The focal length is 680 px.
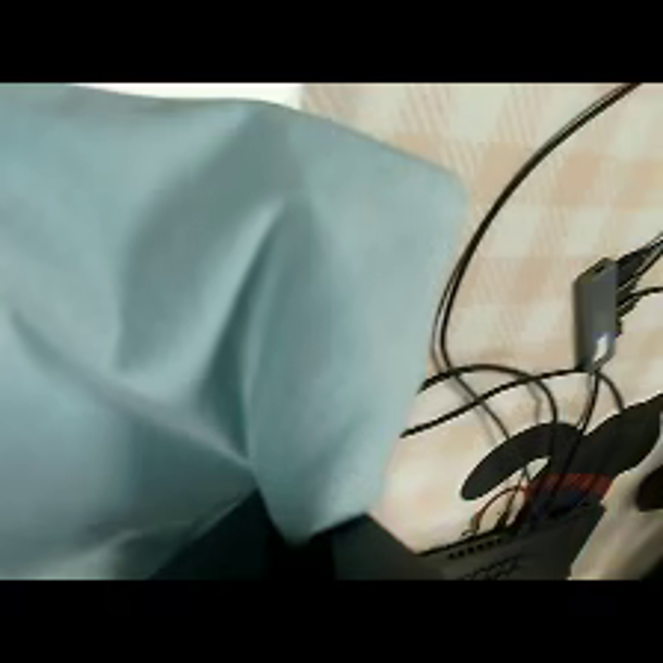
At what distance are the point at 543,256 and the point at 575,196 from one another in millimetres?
45

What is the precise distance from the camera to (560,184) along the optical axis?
1.511 feet

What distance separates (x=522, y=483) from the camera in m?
0.673

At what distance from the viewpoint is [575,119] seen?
42.9 centimetres

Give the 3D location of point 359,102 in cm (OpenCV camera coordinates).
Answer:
(3.6, -13.7, 34.7)

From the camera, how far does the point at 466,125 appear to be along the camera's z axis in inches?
15.52

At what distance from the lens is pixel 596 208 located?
1.624 ft

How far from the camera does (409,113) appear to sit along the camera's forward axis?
0.369 meters

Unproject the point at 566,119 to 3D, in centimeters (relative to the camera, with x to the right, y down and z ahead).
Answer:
(17.9, -16.1, 43.8)

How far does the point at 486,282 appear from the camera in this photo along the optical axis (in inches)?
18.67

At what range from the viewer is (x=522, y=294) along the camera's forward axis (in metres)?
0.503

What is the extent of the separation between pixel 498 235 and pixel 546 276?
77 mm

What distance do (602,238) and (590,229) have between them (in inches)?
0.79

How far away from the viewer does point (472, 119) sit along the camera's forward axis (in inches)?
15.53

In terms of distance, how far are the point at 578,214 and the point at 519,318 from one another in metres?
0.084

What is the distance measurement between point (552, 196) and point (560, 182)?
0.011m

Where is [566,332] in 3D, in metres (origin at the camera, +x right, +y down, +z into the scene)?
(0.231, -0.031, 0.564)
